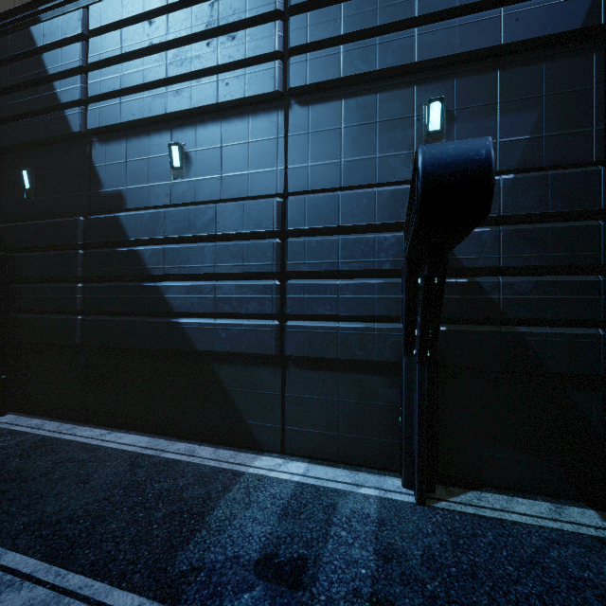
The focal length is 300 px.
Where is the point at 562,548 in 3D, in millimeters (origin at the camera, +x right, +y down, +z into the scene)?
(3740, 3535, 4359)

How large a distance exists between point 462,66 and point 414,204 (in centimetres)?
478

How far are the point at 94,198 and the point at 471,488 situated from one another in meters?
11.7

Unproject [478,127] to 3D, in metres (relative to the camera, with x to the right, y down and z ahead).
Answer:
(3.43, -3.43, 5.92)

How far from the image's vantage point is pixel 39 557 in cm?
412

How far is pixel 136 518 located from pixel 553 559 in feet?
20.2

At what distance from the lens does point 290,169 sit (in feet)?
23.0

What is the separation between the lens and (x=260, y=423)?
7145 mm

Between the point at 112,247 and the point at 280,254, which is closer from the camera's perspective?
the point at 280,254

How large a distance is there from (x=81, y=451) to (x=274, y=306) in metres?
5.66

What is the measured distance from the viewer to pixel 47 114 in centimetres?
920

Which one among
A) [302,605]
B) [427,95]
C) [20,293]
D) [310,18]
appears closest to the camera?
[302,605]

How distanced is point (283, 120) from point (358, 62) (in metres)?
1.93

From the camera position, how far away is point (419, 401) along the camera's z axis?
17.4 ft

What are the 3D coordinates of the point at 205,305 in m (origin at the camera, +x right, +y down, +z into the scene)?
(-2.36, 0.06, 7.36)

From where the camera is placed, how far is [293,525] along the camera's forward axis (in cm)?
477

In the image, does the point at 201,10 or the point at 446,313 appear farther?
the point at 201,10

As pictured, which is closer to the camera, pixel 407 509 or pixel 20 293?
pixel 407 509

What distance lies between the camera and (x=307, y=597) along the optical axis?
3596mm

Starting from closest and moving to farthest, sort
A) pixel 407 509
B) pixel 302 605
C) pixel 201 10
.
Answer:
1. pixel 302 605
2. pixel 407 509
3. pixel 201 10

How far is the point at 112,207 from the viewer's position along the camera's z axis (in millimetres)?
8500

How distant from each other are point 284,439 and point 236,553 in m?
3.03

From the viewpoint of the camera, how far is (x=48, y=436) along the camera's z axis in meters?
7.82
